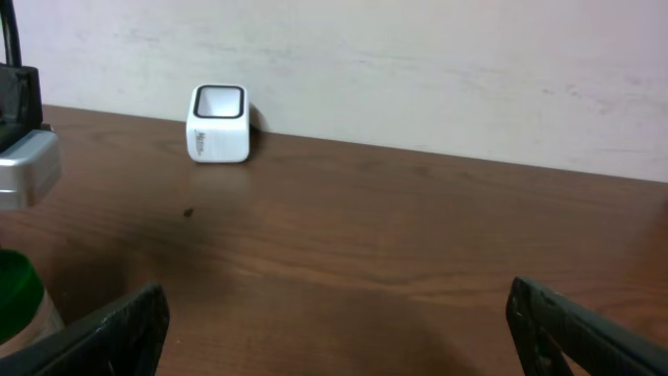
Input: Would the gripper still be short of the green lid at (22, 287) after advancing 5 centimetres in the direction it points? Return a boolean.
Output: True
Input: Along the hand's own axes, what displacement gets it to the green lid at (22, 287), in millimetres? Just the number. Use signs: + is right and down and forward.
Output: (-177, 61, 77)
